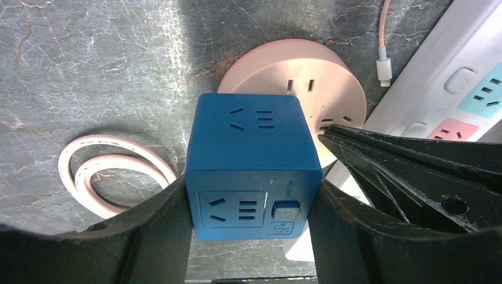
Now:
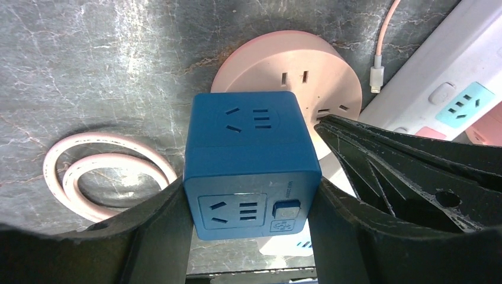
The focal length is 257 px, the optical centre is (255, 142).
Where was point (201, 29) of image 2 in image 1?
[195, 43]
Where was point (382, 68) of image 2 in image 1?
[388, 60]
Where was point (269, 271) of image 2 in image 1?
[304, 278]
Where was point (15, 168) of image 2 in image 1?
[59, 180]
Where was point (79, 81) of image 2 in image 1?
[98, 102]
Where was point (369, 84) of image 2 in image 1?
[377, 78]
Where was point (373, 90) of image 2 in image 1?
[383, 84]
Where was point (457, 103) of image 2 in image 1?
[484, 89]
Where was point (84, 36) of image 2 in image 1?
[97, 62]
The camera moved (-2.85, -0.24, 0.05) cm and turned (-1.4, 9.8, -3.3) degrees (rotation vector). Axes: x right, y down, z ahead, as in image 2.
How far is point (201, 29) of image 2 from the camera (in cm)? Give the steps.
In image 1: (195, 43)
Lens distortion: small
Corrected for the turn = (195, 43) rotated by (1.4, -9.8, 3.3) degrees = (152, 25)
Parallax in x = 152 − 201 = -49 px
Pixels from centre = 152 − 255 = -103 px
Depth = (focal length × move right − pixels from centre × move ahead) ÷ parallax = (257 × (-2.85) − (-103) × 0.05) ÷ (-49) = (-732.45 − (-5.15)) ÷ (-49) = -727.3 ÷ (-49) = 14.8 cm
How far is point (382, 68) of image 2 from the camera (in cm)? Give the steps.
In image 1: (388, 60)
Lens distortion: small
Corrected for the turn = (388, 60) rotated by (1.4, -9.8, 3.3) degrees = (341, 65)
Parallax in x = 341 − 382 = -41 px
Pixels from centre = 341 − 255 = 86 px
Depth = (focal length × move right − pixels from centre × move ahead) ÷ parallax = (257 × (-2.85) − 86 × 0.05) ÷ (-41) = (-732.45 − 4.3) ÷ (-41) = -736.75 ÷ (-41) = 18.0 cm
